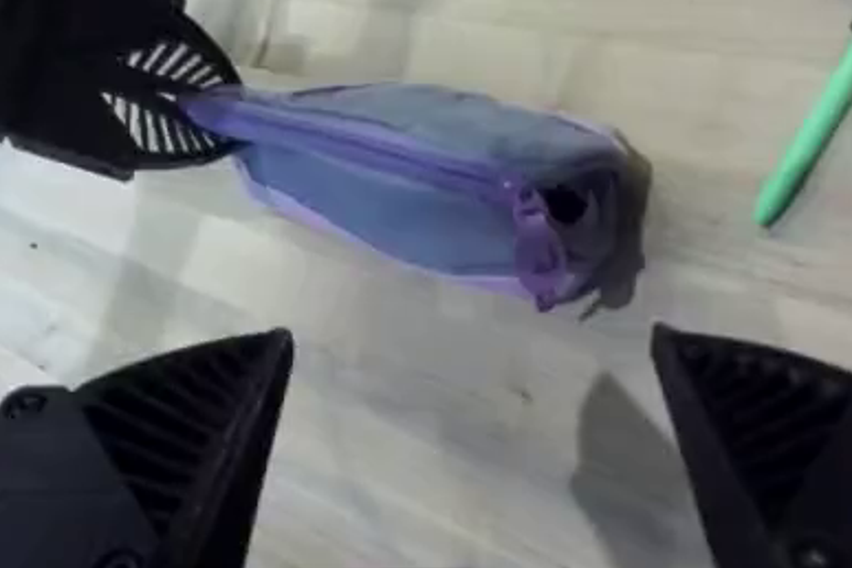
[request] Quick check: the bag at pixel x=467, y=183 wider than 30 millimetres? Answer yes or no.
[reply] yes
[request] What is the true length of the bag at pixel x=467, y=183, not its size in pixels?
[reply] 191 millimetres
